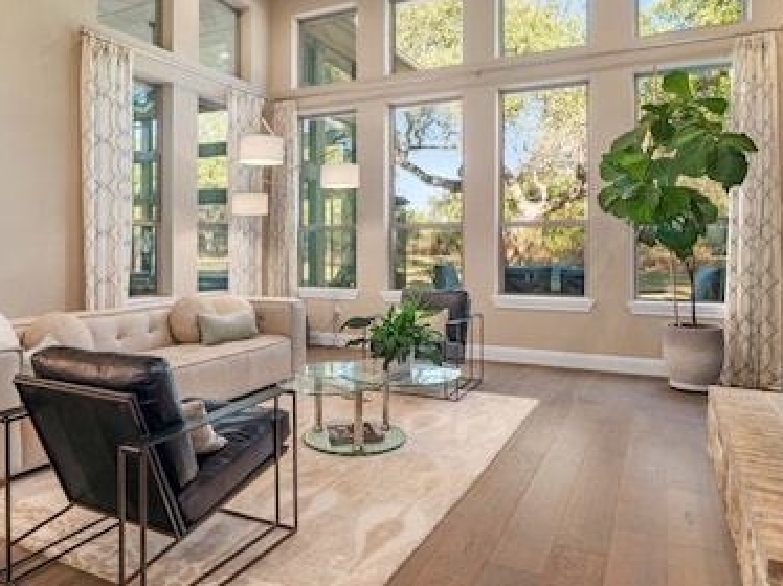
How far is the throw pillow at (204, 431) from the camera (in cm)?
221.5
